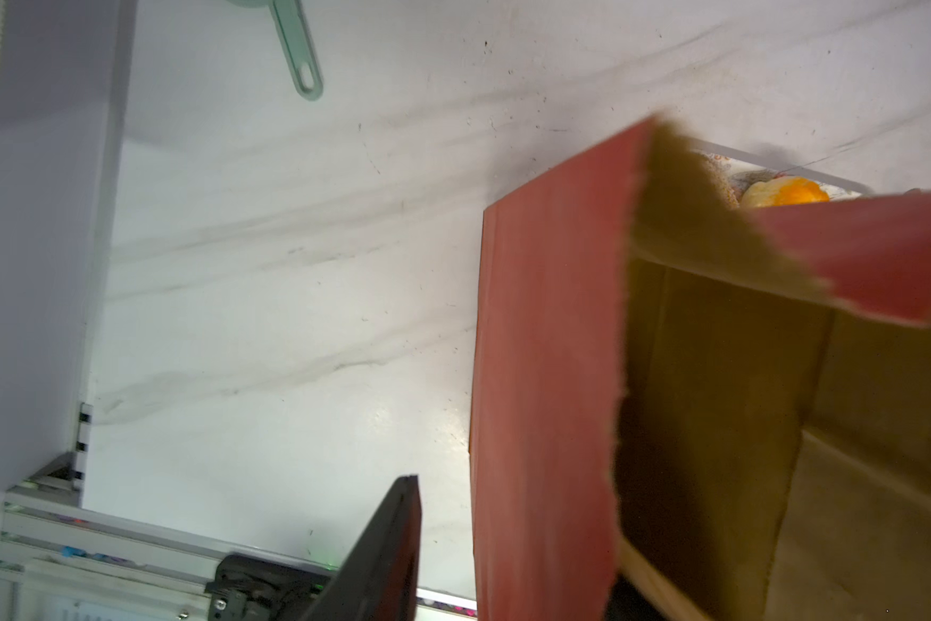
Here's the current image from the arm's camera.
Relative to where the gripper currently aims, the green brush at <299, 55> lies 17.6 centimeters left and 12.3 centimeters up.
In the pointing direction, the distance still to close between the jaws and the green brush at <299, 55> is 30.3 centimeters.
